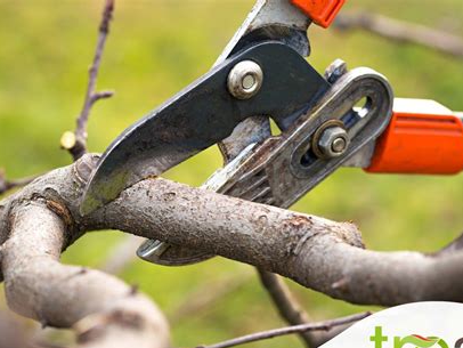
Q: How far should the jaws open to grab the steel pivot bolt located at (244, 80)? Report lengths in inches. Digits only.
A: 0.6
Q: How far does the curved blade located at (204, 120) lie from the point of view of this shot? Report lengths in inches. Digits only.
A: 21.7
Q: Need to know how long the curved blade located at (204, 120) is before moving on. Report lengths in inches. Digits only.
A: 4.0
